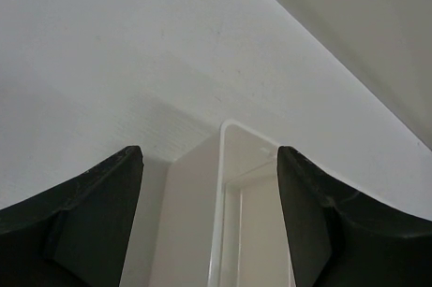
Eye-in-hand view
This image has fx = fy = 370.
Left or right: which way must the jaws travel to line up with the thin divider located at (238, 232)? right
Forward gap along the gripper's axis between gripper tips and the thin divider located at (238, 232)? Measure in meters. 0.057
